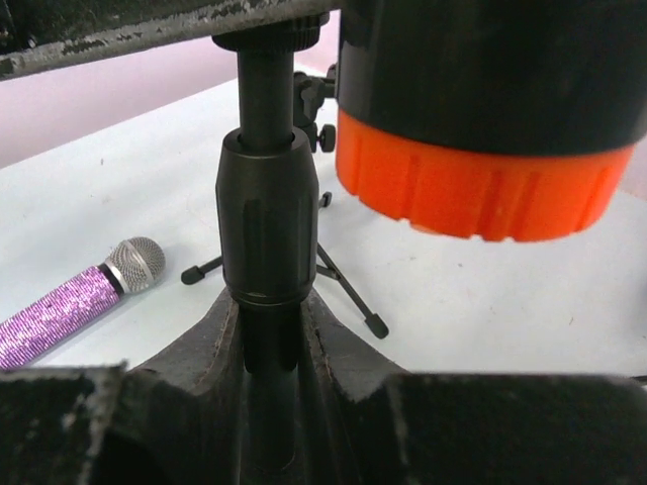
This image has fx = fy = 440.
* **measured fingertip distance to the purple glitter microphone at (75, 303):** 28.5 cm
